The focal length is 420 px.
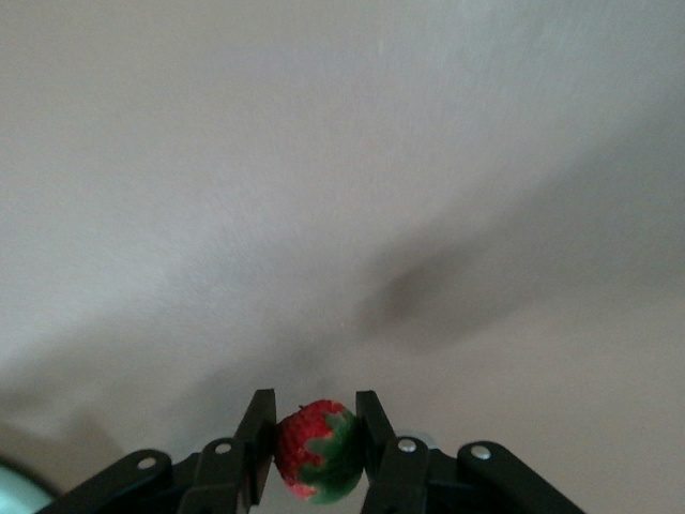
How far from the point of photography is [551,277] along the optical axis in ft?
0.62

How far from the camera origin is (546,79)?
0.17m

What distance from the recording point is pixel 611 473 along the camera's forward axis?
205 mm

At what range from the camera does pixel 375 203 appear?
0.19 meters

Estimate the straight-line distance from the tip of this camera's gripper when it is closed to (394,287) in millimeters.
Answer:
67

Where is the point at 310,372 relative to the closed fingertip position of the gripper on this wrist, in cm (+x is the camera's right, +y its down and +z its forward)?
(-0.7, -0.1, 5.2)

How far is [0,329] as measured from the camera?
0.24 meters

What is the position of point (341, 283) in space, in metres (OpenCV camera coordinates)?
(-0.002, 0.012, 0.202)

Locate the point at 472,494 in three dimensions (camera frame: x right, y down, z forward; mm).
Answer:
(30, 56, 98)

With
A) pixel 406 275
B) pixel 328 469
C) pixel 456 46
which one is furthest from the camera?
pixel 406 275

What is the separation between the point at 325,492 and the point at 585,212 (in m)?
0.15

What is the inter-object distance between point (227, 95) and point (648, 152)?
182 millimetres

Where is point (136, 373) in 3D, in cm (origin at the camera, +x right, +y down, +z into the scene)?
(-11.8, 6.4, 23.2)

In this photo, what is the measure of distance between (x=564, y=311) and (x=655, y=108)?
0.09 m

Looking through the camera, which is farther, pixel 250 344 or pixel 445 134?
pixel 250 344

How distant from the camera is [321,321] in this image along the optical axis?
8.18 inches

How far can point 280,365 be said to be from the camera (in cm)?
21.7

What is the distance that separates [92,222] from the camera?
212mm

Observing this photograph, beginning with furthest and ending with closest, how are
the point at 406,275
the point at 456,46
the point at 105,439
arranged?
the point at 105,439
the point at 406,275
the point at 456,46

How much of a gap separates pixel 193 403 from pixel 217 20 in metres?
0.19

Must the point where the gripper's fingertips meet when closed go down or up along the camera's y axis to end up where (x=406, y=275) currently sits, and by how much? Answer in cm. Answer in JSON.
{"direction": "up", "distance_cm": 5.2}

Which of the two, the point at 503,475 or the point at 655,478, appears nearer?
the point at 503,475

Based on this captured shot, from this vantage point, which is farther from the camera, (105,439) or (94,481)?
(105,439)

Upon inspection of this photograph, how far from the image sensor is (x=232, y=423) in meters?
0.23

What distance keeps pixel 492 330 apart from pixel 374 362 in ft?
0.20

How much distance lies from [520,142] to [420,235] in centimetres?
5.8

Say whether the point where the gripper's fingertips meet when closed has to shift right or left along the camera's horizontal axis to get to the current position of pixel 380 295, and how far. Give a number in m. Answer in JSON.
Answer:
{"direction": "right", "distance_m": 0.028}
